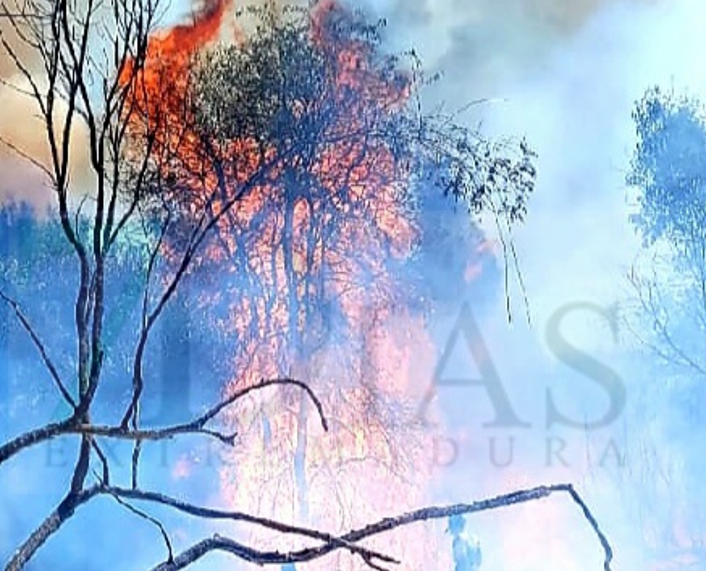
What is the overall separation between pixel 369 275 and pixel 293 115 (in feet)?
15.3

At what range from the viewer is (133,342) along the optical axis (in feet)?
73.9

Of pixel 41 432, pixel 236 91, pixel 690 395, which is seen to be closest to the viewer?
pixel 41 432

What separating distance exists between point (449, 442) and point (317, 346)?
6642 mm

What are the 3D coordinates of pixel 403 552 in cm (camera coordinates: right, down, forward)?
(111, 596, 2382)

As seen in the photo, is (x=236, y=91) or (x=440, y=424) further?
(x=440, y=424)

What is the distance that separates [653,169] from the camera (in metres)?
19.4

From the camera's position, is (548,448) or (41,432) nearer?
(41,432)

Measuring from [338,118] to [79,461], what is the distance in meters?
14.1

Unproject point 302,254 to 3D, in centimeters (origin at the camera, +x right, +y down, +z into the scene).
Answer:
(-95, -56, 2033)

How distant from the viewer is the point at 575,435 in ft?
84.1

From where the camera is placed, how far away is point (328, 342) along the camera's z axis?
20783mm

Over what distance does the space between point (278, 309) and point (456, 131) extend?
5.24 metres

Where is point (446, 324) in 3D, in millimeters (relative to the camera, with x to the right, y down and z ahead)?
(2184, 929, 25416)

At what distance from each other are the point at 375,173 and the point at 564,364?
8.44m

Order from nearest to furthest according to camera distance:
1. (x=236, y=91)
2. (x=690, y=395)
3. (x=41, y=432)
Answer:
(x=41, y=432) < (x=236, y=91) < (x=690, y=395)

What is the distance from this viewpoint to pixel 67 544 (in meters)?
21.0

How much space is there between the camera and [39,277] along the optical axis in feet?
78.6

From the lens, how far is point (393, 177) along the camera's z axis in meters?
20.8

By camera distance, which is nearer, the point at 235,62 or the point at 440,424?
the point at 235,62

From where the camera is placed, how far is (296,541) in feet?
69.4

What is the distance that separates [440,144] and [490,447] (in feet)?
30.9

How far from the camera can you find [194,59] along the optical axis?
19.6m
